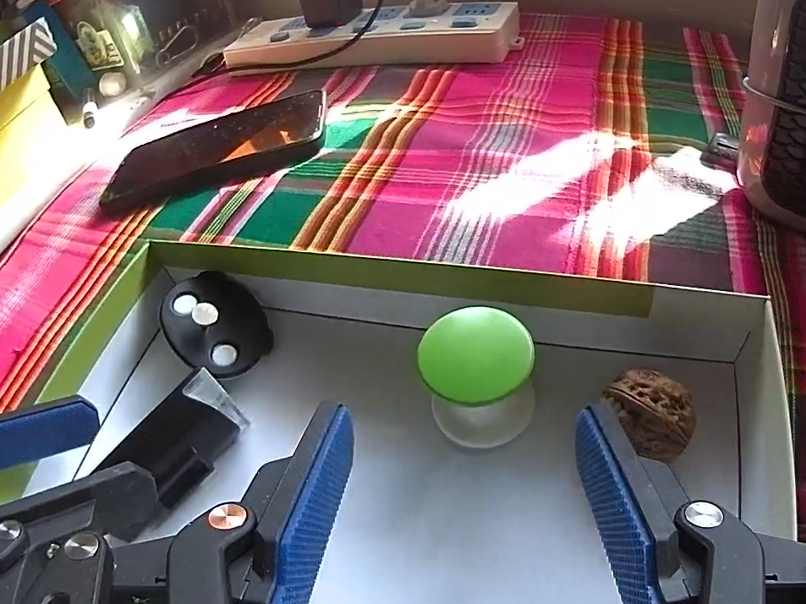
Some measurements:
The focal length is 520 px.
If the camera were centred on the walnut and should pan to centre the green-topped white spool, which pan direction would be an error, left or right? Answer in JSON.
Answer:
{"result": "right"}
If you stood behind the lens, would the walnut be on your right compared to the green-topped white spool? Answer in JSON.
Answer:
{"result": "yes"}
